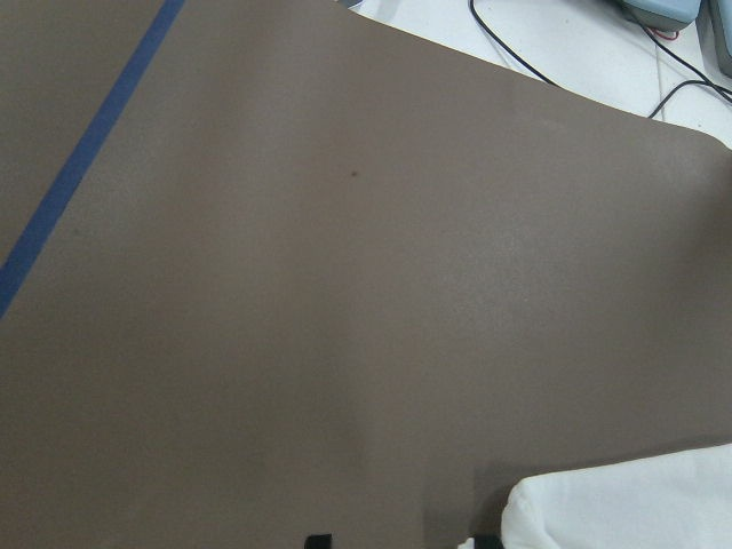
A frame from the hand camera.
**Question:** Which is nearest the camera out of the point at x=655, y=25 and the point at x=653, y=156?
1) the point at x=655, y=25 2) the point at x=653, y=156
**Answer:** 2

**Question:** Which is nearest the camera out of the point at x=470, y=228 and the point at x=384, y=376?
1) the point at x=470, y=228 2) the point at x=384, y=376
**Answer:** 2

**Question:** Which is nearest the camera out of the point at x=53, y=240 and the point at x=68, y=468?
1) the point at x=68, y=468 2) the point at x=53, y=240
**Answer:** 1

